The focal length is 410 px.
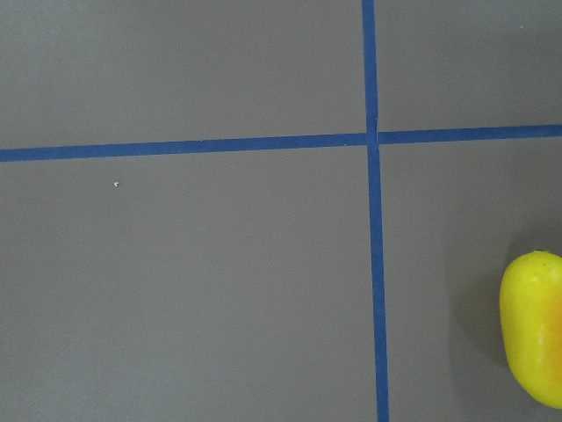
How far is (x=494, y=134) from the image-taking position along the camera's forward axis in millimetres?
332

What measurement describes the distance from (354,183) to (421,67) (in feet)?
0.35

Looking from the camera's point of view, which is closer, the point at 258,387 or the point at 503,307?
the point at 503,307

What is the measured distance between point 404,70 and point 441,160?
78 mm

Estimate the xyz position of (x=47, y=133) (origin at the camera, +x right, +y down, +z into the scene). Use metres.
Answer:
(-0.189, -0.064, 0.329)

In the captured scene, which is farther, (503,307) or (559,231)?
(559,231)

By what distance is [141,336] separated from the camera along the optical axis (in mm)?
338

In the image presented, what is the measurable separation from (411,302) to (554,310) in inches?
3.93

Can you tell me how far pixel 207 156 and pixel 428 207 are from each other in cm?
18.6

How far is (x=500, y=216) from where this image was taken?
335mm

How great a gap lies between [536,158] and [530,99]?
1.89 inches

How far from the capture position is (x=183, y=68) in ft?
1.07

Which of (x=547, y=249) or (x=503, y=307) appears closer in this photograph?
(x=503, y=307)

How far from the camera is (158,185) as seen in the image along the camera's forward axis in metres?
0.33

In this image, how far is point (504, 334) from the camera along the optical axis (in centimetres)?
31.2

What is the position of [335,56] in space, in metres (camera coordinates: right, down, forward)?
(0.043, -0.125, 0.328)

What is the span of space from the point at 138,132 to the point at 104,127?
28 mm

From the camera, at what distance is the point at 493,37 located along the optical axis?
1.075ft

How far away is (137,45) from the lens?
326mm

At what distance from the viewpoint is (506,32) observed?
328mm

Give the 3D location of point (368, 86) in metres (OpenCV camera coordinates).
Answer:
(0.070, -0.102, 0.329)
